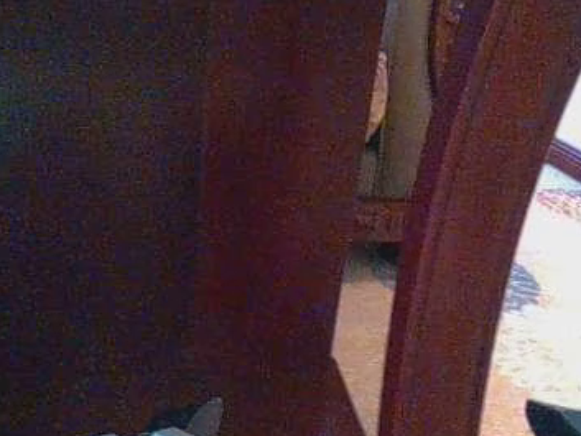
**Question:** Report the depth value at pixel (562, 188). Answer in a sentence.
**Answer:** Pixel (562, 188) appears at a camera distance of 192.4 cm.

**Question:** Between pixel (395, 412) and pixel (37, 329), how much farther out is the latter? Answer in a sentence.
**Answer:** How much farther pixel (37, 329) is than pixel (395, 412) from the camera: 29.1 cm.

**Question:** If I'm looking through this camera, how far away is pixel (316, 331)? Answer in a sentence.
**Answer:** In camera coordinates, pixel (316, 331) has a depth of 81.9 cm.

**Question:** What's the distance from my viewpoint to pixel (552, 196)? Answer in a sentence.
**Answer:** The distance from the camera to pixel (552, 196) is 184.5 cm.

